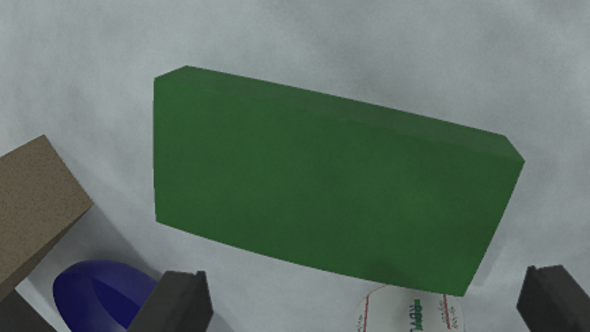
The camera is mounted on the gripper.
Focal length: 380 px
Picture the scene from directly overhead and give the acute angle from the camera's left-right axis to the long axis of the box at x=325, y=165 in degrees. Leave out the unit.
9
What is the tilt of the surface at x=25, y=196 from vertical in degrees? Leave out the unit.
0
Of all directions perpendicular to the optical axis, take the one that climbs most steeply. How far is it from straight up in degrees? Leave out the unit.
62
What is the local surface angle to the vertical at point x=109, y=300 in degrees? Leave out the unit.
90
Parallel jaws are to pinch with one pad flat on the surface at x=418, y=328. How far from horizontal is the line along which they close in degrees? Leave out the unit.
0
